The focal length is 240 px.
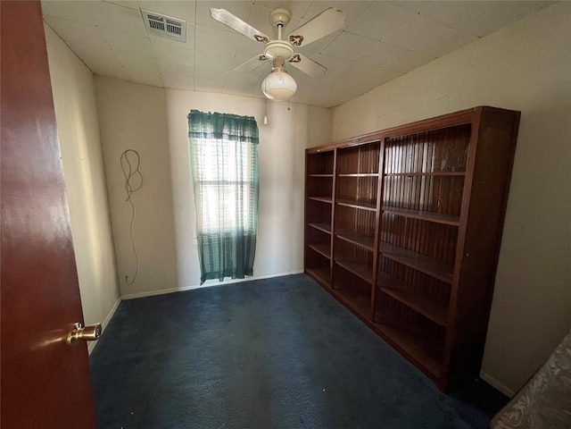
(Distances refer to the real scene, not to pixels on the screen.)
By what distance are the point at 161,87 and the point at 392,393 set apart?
3508 millimetres

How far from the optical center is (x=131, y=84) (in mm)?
2551

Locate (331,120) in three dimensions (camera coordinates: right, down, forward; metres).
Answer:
(0.66, -1.36, 3.47)

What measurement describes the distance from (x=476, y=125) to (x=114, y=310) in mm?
3518

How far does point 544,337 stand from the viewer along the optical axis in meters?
1.47

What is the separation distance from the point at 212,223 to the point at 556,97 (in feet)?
10.0

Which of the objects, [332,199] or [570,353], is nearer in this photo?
[570,353]

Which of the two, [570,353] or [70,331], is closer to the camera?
[70,331]

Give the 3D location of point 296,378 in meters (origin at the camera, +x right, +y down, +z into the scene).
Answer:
(0.08, 1.20, 1.76)

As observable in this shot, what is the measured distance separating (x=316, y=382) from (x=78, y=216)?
2254 mm

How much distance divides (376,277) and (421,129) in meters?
1.33

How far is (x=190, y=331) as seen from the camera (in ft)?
7.48

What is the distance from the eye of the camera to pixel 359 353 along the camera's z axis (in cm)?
201

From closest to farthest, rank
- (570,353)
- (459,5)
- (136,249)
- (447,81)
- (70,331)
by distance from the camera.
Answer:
1. (70,331)
2. (570,353)
3. (459,5)
4. (447,81)
5. (136,249)

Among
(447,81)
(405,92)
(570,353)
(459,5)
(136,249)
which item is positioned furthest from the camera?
(136,249)

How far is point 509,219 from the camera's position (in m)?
1.59

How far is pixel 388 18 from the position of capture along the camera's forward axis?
1515 mm

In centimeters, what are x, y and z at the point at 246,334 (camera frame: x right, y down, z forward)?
(-36, 112, 223)

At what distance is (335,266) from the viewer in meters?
3.02

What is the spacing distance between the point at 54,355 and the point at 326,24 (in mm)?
1681

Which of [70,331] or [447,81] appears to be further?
[447,81]

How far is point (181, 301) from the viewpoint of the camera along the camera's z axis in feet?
9.23

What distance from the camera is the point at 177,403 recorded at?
5.08 ft
